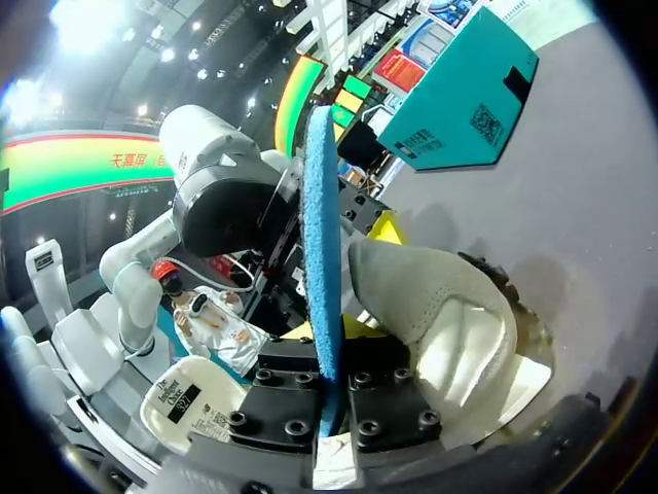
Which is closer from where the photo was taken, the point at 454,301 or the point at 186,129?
the point at 454,301

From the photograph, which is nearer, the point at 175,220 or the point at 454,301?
the point at 454,301

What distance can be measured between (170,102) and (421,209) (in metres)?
6.983

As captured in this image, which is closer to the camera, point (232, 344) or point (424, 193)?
point (424, 193)

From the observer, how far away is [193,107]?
233 millimetres

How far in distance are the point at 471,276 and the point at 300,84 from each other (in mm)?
7126

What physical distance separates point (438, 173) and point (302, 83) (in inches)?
268.63

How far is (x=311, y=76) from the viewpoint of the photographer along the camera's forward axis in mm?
5254

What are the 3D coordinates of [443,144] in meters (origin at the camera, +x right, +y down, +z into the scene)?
(0.170, -0.142, 0.284)

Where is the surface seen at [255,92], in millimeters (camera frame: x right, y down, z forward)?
(-2411, -4469, 5346)

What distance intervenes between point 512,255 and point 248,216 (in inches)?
8.38

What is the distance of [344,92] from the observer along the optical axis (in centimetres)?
584.7

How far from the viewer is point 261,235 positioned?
184 millimetres

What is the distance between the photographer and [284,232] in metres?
0.178

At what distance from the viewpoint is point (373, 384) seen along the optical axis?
0.201ft

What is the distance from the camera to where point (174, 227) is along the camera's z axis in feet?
1.612

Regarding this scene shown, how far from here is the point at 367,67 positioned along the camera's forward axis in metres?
5.550
